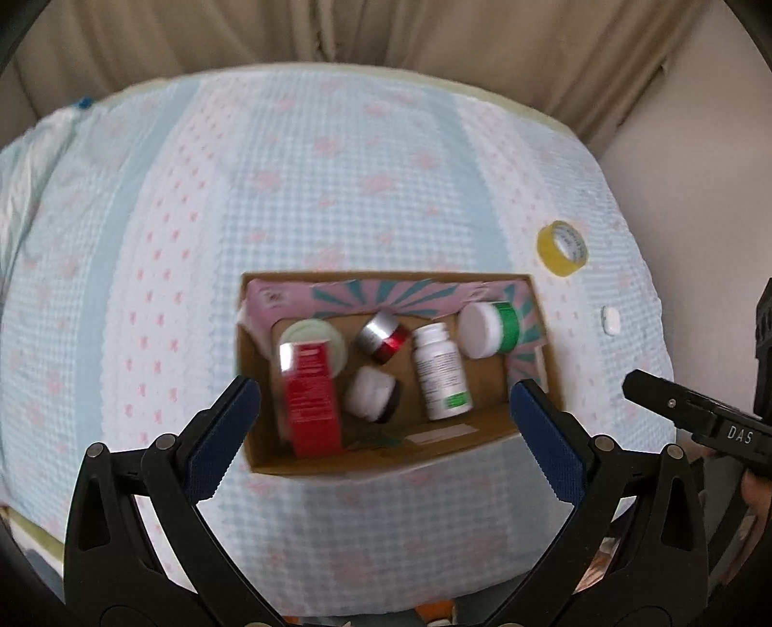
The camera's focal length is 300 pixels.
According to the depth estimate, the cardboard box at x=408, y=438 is 26.3 centimeters from the camera.
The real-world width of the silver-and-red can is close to 4.8 centimeters.
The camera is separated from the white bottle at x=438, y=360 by 31.0 centimeters.
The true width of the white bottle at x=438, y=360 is 5.0 centimeters.
